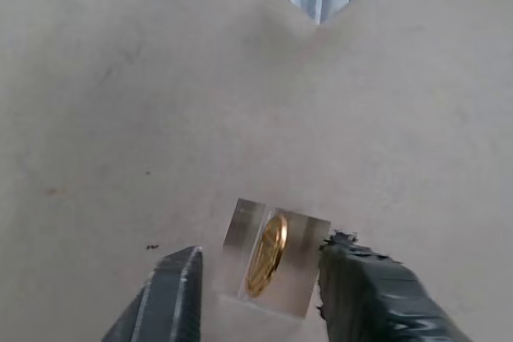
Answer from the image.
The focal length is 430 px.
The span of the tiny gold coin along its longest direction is 0.023 meters.
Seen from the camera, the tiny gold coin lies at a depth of 0.111 meters.
